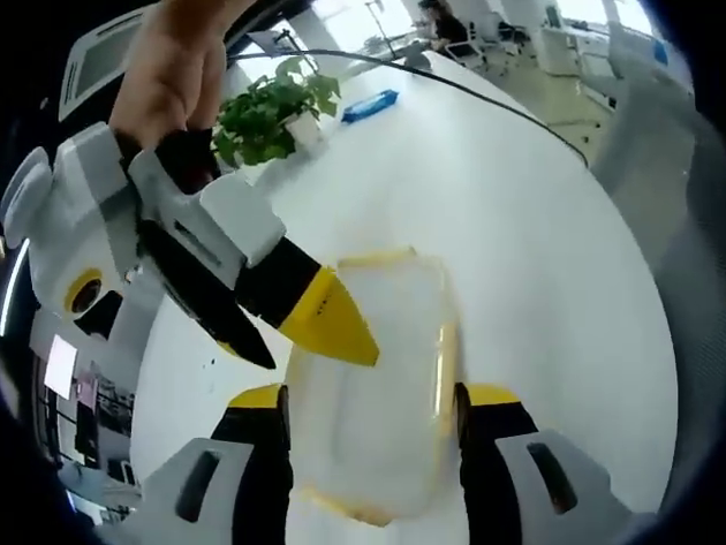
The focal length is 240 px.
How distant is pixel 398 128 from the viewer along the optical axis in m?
0.462

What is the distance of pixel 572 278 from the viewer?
16.0 cm

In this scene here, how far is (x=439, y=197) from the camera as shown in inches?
11.45

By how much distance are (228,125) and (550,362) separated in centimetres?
71.2

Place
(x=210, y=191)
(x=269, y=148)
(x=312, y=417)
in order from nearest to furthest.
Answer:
(x=210, y=191) < (x=312, y=417) < (x=269, y=148)

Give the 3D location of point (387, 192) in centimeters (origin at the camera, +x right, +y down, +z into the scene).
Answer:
(3.6, -11.7, 34.4)

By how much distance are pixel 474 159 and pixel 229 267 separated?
345 mm

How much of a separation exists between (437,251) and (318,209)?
0.241 m

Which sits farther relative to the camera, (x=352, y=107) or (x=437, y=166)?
(x=352, y=107)

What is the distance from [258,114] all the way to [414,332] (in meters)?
0.566

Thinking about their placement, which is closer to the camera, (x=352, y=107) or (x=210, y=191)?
(x=210, y=191)

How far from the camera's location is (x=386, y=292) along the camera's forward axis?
253 mm

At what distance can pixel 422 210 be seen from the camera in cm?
29.3

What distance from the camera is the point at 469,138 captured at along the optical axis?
0.332 metres

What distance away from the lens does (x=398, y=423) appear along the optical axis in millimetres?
174

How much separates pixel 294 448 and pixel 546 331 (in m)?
0.263

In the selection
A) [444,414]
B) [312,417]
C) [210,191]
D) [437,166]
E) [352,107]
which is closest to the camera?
[210,191]

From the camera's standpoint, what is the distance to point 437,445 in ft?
0.491

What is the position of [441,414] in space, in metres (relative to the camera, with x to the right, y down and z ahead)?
(0.062, 0.113, 0.163)

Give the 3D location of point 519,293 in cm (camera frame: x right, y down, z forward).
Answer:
(13.7, 1.9, 18.3)

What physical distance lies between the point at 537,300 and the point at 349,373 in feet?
0.611

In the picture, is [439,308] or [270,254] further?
[439,308]

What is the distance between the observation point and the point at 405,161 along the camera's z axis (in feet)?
1.220
